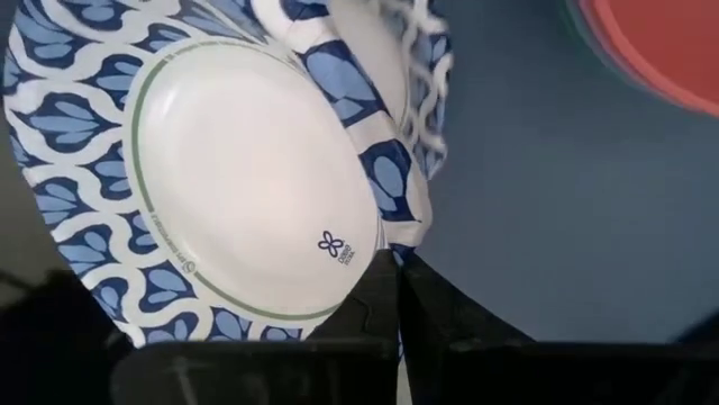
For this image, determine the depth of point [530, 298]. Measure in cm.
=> Approximately 28.6 cm.
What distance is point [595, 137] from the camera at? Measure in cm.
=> Close to 22.8 cm.
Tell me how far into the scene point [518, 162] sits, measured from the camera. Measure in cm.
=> Depth: 24.1 cm.
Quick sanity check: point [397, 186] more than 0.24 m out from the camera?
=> no
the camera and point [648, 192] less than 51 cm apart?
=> yes
